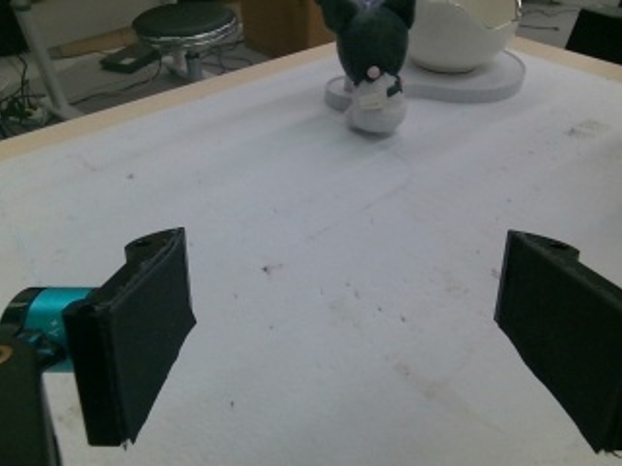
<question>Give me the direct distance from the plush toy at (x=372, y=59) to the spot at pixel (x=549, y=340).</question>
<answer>~31.3 centimeters</answer>
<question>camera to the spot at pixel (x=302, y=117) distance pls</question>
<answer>~41.8 centimeters</answer>
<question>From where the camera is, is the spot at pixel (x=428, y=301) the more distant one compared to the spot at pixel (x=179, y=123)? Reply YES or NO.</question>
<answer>NO</answer>
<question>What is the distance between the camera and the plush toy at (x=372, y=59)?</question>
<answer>~35.0 centimeters</answer>
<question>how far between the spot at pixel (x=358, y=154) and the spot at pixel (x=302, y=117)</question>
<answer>~8.3 centimeters</answer>
